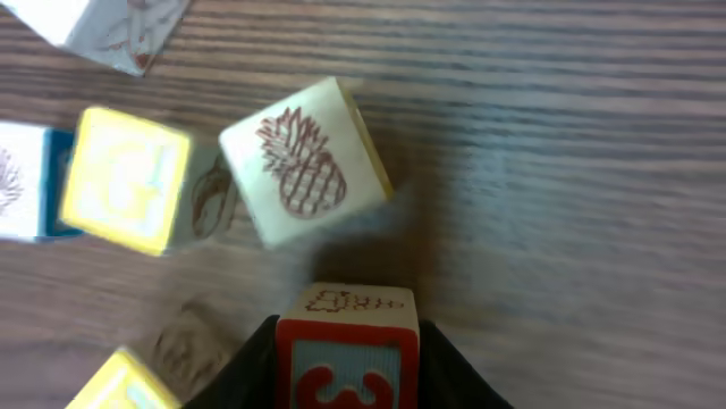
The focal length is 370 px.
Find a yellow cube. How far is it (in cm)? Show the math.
Pixel: (125, 176)
Edge pixels: (132, 247), (167, 125)
Span in the image = √((167 − 132)² + (247 − 125)²) = 127 px
Real span ≈ 3.2 cm
Distance = focal length × real span / span in the image = 370 × 3.2 / 127 = 9.3 cm
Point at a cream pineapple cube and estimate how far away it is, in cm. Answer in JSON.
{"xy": [303, 161], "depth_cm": 8.2}
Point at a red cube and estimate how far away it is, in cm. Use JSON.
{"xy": [345, 348], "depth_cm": 7.6}
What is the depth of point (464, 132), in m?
0.107
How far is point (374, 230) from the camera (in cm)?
11.2
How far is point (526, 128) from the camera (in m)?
0.105
